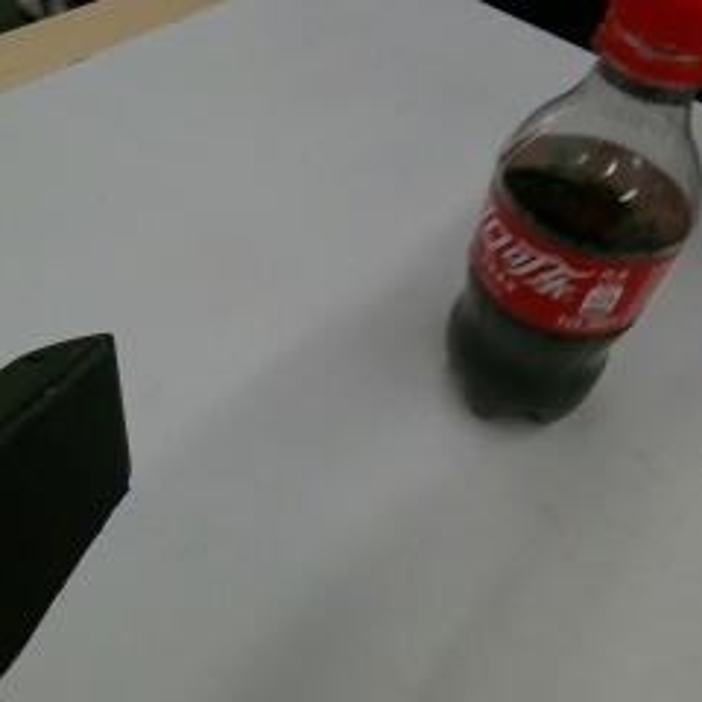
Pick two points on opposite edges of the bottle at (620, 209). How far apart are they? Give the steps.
True span ≈ 6.1 cm
Opposite edges: (496, 172), (690, 230)
Span in the image = sqrt((690 - 496)^2 + (230 - 172)^2) = 202 px
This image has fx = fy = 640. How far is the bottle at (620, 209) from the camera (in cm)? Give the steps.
Distance from the camera = focal length * true span / span in the image = 640 * 6.1 / 202 = 19.3 cm
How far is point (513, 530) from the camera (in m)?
0.231
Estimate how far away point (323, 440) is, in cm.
24.5
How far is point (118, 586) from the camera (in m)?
0.205
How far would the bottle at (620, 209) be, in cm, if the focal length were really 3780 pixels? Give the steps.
Distance from the camera = focal length * true span / span in the image = 3780 * 6.1 / 202 = 114.1 cm
